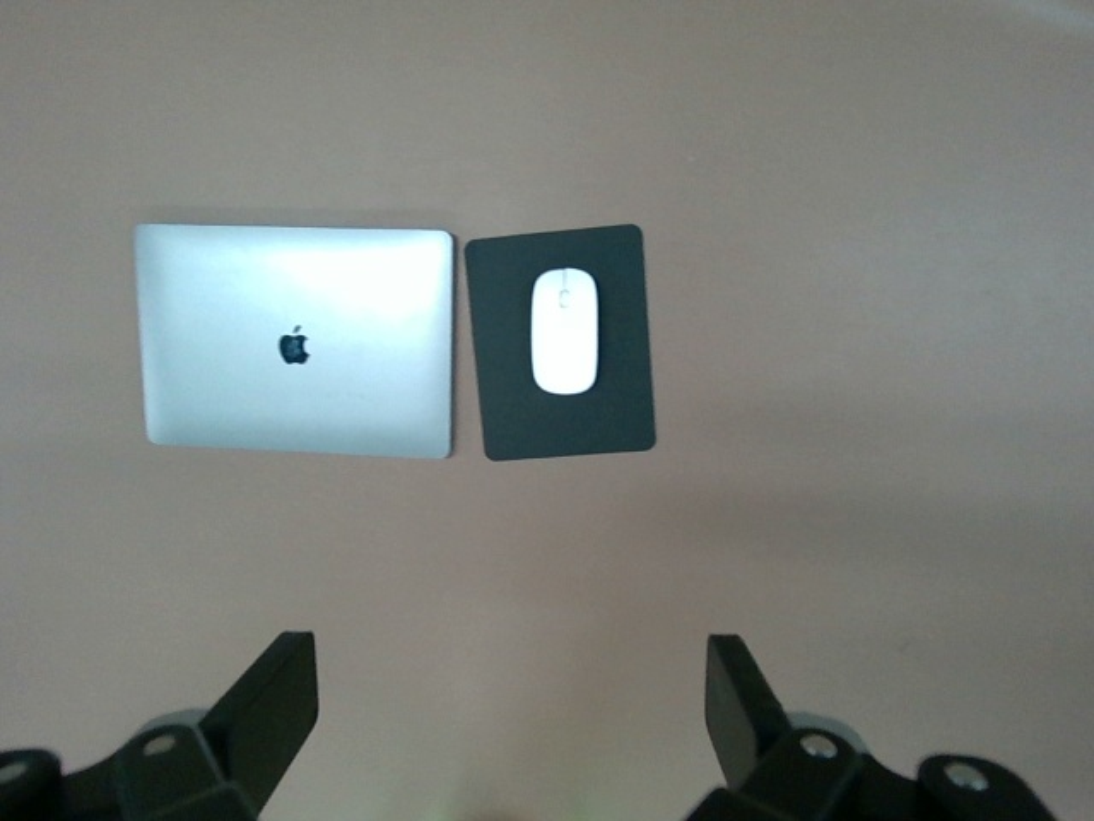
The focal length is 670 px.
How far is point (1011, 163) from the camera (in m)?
0.573
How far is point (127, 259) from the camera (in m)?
0.633
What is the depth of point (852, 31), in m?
0.565
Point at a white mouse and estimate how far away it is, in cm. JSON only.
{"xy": [564, 291], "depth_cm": 59.7}
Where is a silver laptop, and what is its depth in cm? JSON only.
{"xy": [291, 337], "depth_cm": 62.8}
